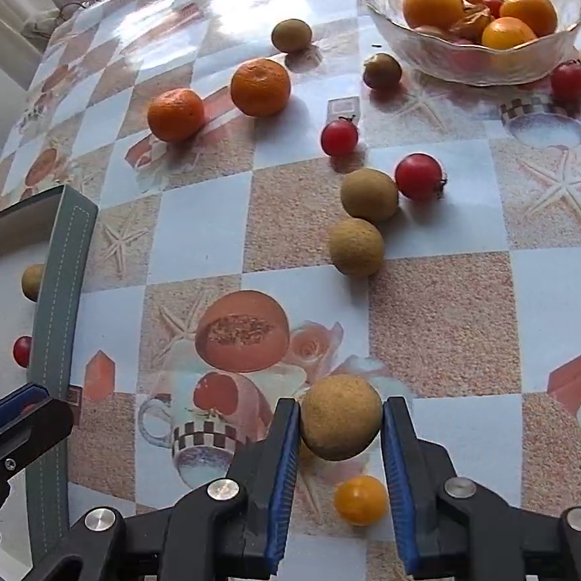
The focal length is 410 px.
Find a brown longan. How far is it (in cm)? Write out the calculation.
Position in the image: (340, 417)
Edges: (341, 373), (341, 461)
Apparent size = 461 − 373 = 88 px
Physical size ≈ 2.6 cm
Depth = focal length × physical size / apparent size = 410 × 2.6 / 88 = 12.1 cm
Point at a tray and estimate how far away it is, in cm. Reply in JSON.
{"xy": [65, 280], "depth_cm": 22.7}
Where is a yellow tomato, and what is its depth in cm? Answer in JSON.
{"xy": [360, 499], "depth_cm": 15.0}
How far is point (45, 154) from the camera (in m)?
0.308
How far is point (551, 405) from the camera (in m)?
0.153
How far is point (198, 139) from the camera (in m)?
0.245
